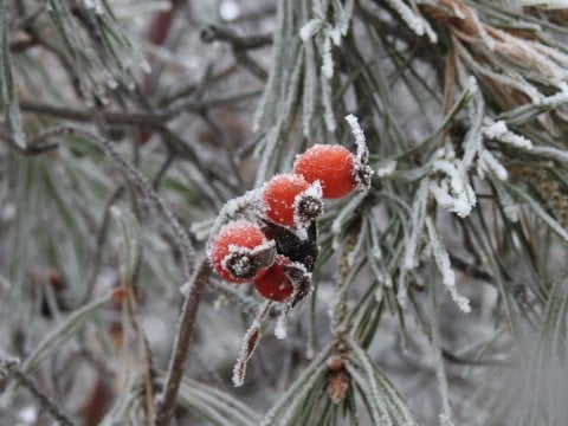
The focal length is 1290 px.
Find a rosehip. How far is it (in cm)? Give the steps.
Position in the image: (241, 252)
Edge pixels: (208, 256), (275, 249)
Size in the image = sqrt((275 - 208)**2 + (256 - 249)**2) = 67 px
Real size ~ 1.3 cm
Distance = focal length * real size / size in the image = 1290 * 1.3 / 67 = 25.0 cm
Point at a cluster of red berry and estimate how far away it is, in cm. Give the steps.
Position in the image: (286, 224)
Edge pixels: (239, 282), (347, 149)
Size in the image = sqrt((347 - 239)**2 + (282 - 149)**2) = 171 px
Real size ~ 3.5 cm
Distance = focal length * real size / size in the image = 1290 * 3.5 / 171 = 26.4 cm
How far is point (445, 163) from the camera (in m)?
0.339
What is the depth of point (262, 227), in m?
0.270
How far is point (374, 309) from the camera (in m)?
0.370
